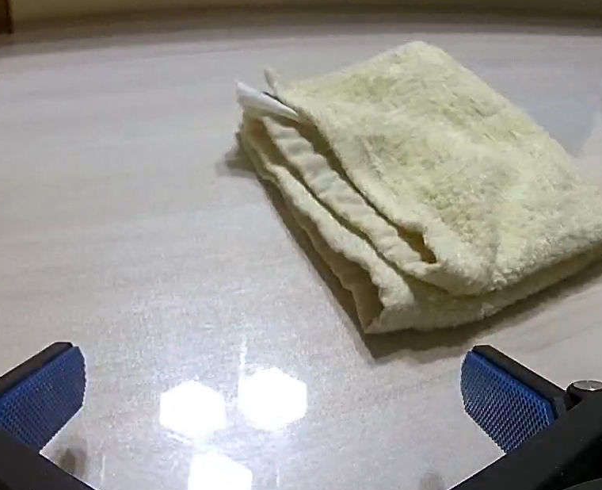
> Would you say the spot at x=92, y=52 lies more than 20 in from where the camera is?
no
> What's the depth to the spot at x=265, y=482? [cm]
16.5 cm
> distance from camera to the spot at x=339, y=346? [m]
0.203 m
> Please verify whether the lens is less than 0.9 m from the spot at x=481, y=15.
yes
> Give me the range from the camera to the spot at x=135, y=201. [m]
0.234 m
